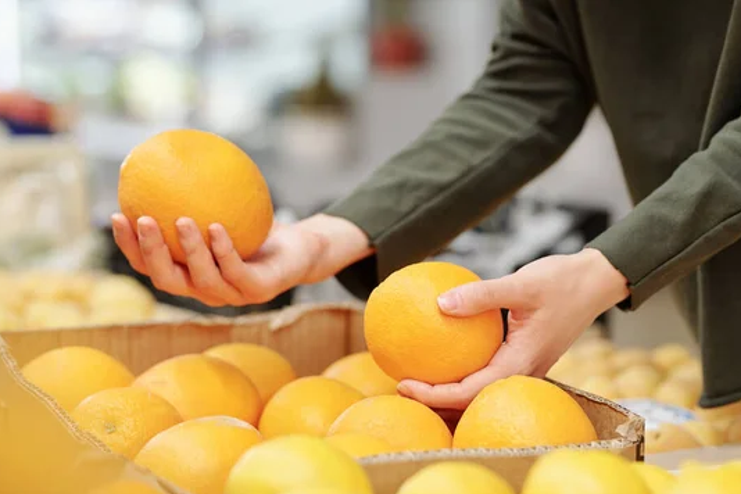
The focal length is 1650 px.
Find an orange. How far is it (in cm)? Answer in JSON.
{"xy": [196, 189], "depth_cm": 111.6}
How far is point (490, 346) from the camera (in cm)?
106.2
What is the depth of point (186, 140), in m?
1.129
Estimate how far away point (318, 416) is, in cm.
106.7
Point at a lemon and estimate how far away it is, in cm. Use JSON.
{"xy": [290, 473], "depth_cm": 86.3}
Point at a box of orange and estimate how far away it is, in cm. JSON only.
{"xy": [282, 337], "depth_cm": 131.7}
